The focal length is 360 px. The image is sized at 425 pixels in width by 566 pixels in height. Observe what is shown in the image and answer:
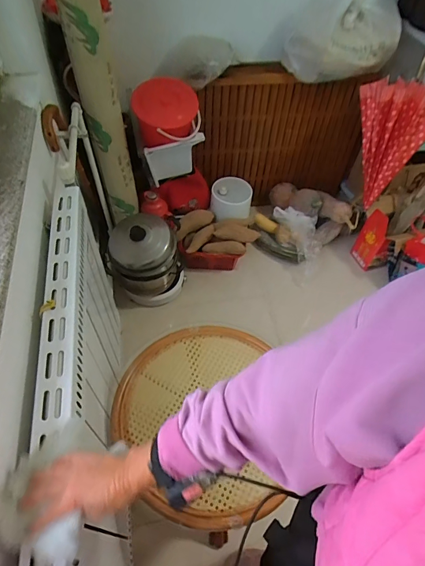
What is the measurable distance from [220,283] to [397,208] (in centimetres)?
96.3

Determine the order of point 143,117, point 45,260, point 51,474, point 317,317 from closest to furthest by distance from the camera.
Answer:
point 51,474
point 45,260
point 143,117
point 317,317

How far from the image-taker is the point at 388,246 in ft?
5.547

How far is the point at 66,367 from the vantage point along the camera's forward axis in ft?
2.062

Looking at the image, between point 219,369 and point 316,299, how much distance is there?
0.986m

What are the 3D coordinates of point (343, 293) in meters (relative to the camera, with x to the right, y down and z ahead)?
(0.652, 0.050, 1.805)

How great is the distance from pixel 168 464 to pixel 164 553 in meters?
0.904

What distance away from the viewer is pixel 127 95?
4.722 ft

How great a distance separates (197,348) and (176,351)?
0.183 ft

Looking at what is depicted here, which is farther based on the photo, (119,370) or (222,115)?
(222,115)

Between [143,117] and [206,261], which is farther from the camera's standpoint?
[206,261]

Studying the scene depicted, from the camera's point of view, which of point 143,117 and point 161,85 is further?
point 143,117

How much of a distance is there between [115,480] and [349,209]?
166.7cm

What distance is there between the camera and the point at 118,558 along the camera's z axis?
35.11 inches

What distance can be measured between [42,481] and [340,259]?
164.4 cm

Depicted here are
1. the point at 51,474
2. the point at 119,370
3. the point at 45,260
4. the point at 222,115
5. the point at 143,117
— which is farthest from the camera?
the point at 222,115

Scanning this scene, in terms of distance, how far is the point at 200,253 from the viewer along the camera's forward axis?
64.01 inches

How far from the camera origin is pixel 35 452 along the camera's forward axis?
0.535 metres

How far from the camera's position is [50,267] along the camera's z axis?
2.521 ft

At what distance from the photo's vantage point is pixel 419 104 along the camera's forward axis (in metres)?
1.416

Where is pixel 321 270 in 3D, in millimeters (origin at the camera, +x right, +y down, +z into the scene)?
(537, -61, 1784)

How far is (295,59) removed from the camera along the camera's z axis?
1608 mm

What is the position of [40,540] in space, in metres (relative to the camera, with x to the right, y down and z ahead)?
(-0.213, 0.319, 0.448)
